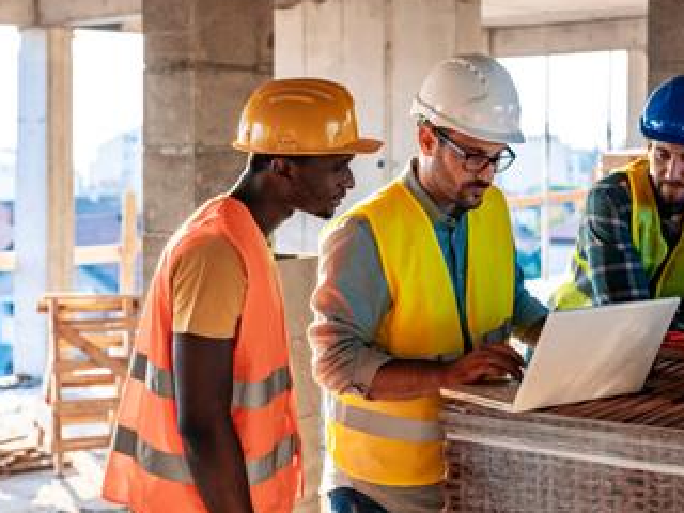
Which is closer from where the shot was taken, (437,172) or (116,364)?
(437,172)

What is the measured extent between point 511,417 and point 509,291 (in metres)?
1.03

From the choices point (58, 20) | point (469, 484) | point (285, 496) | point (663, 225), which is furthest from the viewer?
point (58, 20)

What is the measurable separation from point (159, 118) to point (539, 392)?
7.36 m

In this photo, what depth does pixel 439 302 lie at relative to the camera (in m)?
3.39

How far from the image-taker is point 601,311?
2.57 m

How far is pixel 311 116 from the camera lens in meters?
3.22

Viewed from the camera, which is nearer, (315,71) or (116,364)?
(116,364)

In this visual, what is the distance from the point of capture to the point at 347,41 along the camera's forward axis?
11.7 m

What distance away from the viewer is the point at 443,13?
10.9 m

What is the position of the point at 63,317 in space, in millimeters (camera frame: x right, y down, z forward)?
(-2106, 463, 10668)

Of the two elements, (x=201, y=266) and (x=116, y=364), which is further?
(x=116, y=364)

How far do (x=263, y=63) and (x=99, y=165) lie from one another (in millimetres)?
19149

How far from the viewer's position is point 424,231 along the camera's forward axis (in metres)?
3.37

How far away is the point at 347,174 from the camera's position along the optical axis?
131 inches

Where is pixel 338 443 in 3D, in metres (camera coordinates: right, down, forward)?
(-0.01, 0.46, 3.45)

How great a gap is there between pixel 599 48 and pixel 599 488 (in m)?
18.4

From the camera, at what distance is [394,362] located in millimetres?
3167

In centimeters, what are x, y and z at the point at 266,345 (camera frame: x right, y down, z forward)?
(-17, 20, 312)

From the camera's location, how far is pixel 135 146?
26558 mm

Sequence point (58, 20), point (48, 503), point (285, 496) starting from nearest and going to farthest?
1. point (285, 496)
2. point (48, 503)
3. point (58, 20)

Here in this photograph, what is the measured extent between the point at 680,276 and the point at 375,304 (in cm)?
139

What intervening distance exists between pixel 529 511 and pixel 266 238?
3.28 feet
